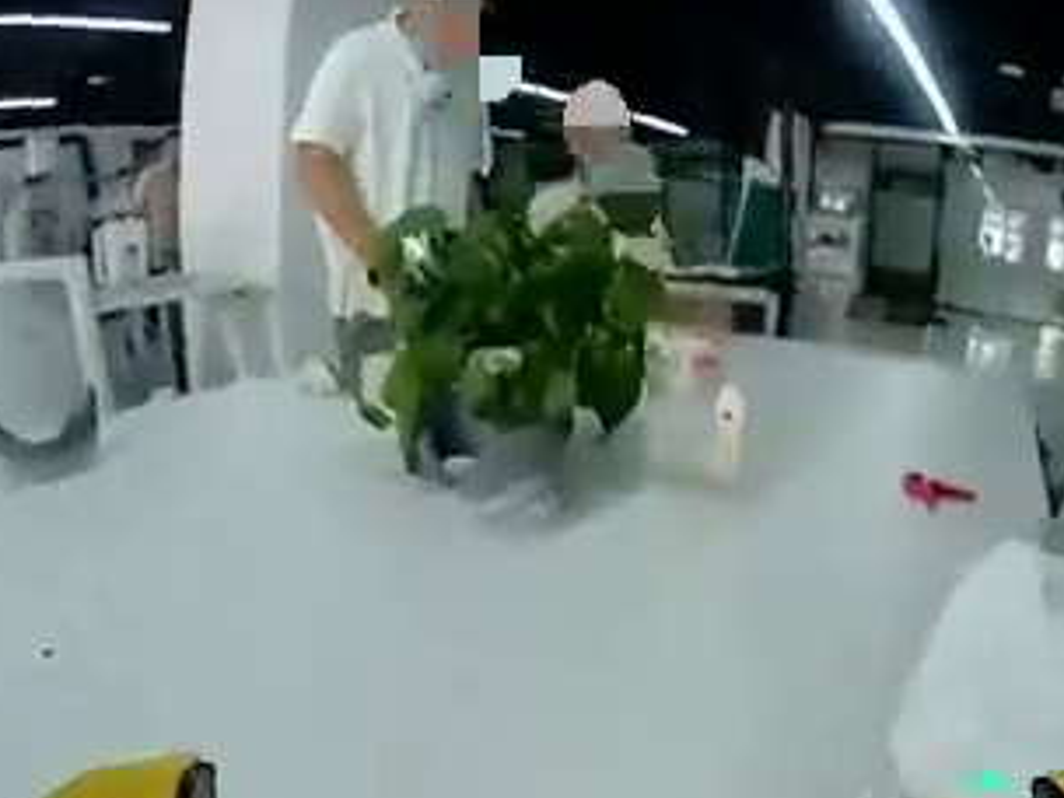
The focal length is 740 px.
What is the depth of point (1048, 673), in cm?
13.8
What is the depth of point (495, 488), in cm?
64.0
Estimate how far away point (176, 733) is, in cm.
32.9
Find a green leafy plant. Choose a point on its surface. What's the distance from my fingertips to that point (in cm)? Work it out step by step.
Where the fingertips would meet: pixel (616, 690), depth ≈ 12.4 cm
Green leafy plant: pixel (516, 316), depth ≈ 69.8 cm
Forward = object depth − fingertip depth = 69.8 − 12.4 = 57.4 cm
Right of the fingertips ≈ -10.7 cm
Down from the fingertips ≈ -13.5 cm
Total distance = √(forward² + right² + down²) = √(57.4² + (-10.7)² + (-13.5)²) = 59.9 cm
